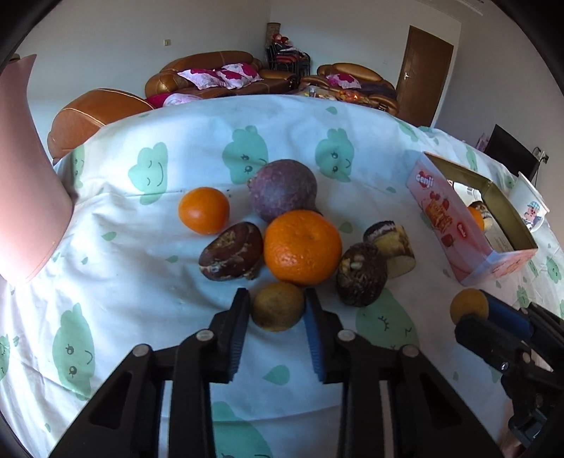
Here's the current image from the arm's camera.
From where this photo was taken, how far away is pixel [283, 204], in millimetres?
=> 135 millimetres
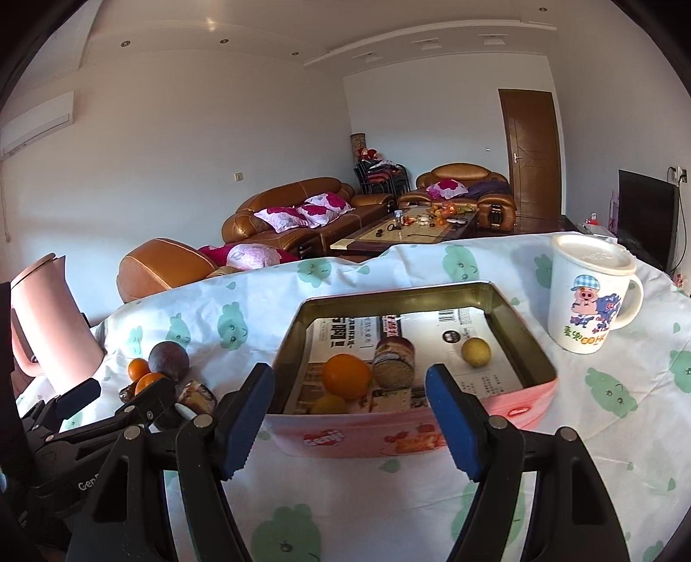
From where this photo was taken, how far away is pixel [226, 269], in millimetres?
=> 1156 millimetres
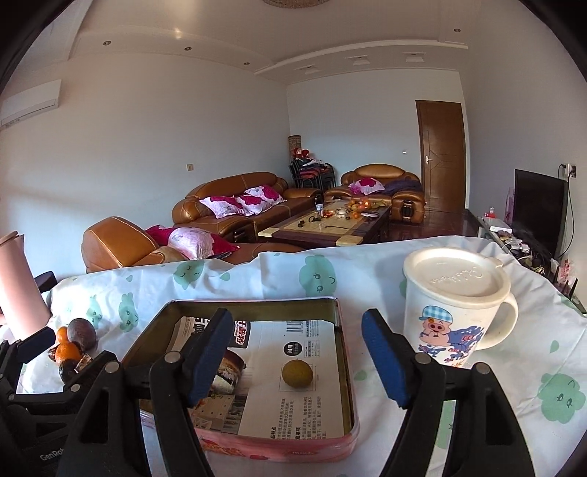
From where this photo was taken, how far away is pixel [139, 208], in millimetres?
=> 2050 millimetres
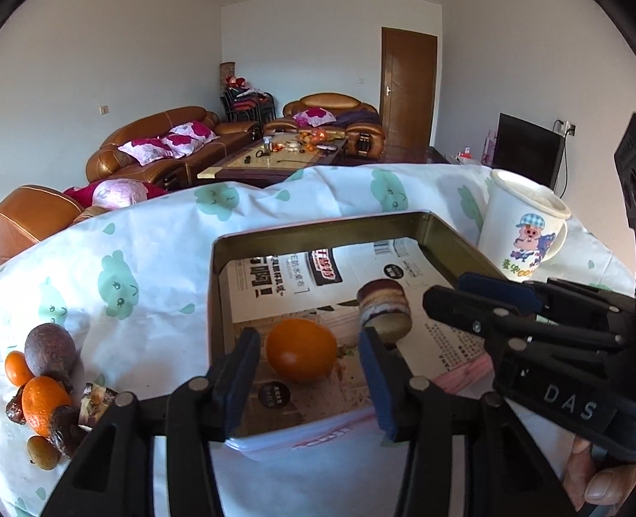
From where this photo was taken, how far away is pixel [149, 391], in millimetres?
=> 129 millimetres
